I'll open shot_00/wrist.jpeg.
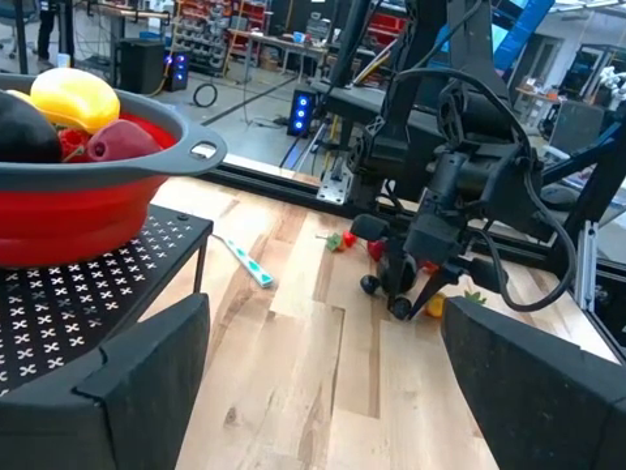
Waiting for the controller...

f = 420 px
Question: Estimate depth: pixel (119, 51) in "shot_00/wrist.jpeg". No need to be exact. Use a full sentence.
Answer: Looking through the camera, pixel (119, 51) in "shot_00/wrist.jpeg" is about 304 centimetres away.

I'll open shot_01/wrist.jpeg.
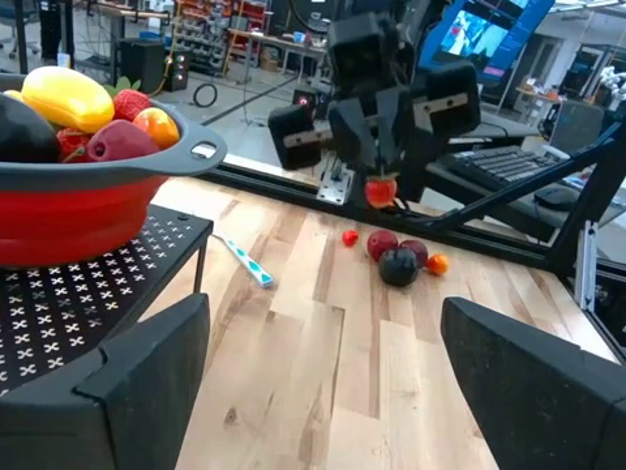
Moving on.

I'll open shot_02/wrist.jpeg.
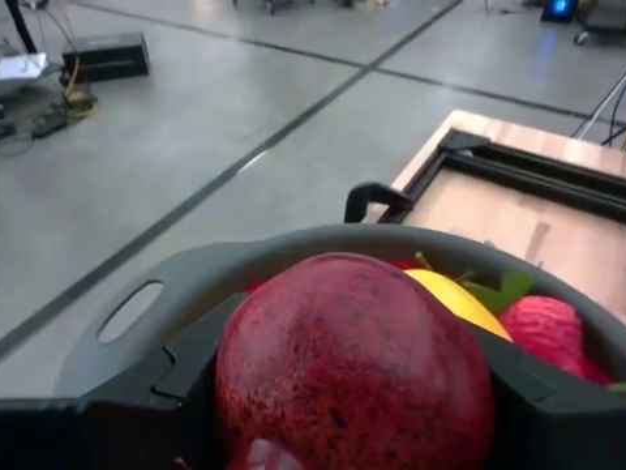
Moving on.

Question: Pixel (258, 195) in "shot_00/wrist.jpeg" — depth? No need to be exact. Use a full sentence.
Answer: The estimated depth of pixel (258, 195) in "shot_00/wrist.jpeg" from the camera is 58 centimetres.

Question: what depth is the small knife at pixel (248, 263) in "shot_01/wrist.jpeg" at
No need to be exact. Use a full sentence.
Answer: The small knife at pixel (248, 263) in "shot_01/wrist.jpeg" appears at a camera distance of 44 centimetres.

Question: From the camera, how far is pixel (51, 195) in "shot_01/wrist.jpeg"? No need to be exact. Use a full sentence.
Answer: The distance between the camera and pixel (51, 195) in "shot_01/wrist.jpeg" comes out to 19 centimetres.

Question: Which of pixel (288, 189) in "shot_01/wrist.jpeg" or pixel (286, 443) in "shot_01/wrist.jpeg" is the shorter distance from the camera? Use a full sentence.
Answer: When pixel (288, 189) in "shot_01/wrist.jpeg" and pixel (286, 443) in "shot_01/wrist.jpeg" are compared by distance to the camera, the closer is pixel (286, 443) in "shot_01/wrist.jpeg".

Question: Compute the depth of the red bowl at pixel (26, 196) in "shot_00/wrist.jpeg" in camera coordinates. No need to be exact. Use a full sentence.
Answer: The estimated depth of the red bowl at pixel (26, 196) in "shot_00/wrist.jpeg" from the camera is 18 centimetres.

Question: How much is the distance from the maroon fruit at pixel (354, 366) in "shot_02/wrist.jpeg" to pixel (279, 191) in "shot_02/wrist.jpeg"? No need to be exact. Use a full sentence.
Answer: Measured point to point, the maroon fruit at pixel (354, 366) in "shot_02/wrist.jpeg" and pixel (279, 191) in "shot_02/wrist.jpeg" are 194 centimetres apart.

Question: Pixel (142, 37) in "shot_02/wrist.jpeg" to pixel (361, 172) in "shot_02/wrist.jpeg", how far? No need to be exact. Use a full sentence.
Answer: Pixel (142, 37) in "shot_02/wrist.jpeg" and pixel (361, 172) in "shot_02/wrist.jpeg" are 196 centimetres apart.

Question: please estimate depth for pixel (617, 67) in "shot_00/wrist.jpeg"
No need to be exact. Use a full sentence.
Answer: Relative to the camera, pixel (617, 67) in "shot_00/wrist.jpeg" sits at a depth of 332 centimetres.

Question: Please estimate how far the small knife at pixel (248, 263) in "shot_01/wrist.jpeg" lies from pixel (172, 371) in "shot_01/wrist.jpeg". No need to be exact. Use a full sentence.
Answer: Measured point to point, the small knife at pixel (248, 263) in "shot_01/wrist.jpeg" and pixel (172, 371) in "shot_01/wrist.jpeg" are 37 centimetres apart.

